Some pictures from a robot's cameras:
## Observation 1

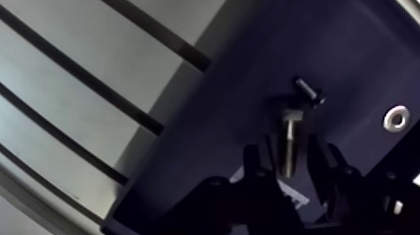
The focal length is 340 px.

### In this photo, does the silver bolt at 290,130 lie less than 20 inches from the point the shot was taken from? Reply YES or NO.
YES

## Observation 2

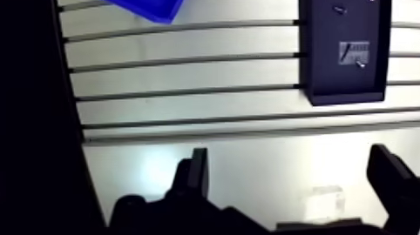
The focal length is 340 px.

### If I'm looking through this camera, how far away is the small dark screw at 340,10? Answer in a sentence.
In camera coordinates, the small dark screw at 340,10 has a depth of 17.4 inches.

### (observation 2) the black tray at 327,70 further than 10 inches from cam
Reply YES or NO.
YES

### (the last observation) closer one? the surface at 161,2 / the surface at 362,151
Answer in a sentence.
The surface at 161,2 and the surface at 362,151 differ in depth, and the closer of them is the surface at 161,2.

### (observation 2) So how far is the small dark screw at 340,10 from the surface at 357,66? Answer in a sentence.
The actual distance between the small dark screw at 340,10 and the surface at 357,66 is close to 3.7 inches.

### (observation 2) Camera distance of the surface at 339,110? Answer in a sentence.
The image puts the surface at 339,110 at a depth of 20.6 inches.

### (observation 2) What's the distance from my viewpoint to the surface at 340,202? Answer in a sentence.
The surface at 340,202 sits 23.0 inches from the camera.

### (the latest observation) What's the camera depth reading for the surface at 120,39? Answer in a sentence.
In camera coordinates, the surface at 120,39 has a depth of 18.8 inches.

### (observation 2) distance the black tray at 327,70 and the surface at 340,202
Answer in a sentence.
The real-world distance between the black tray at 327,70 and the surface at 340,202 is approximately 10.3 inches.

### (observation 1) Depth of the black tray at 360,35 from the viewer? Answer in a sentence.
Measured from the camera, the black tray at 360,35 is 6.2 inches away.

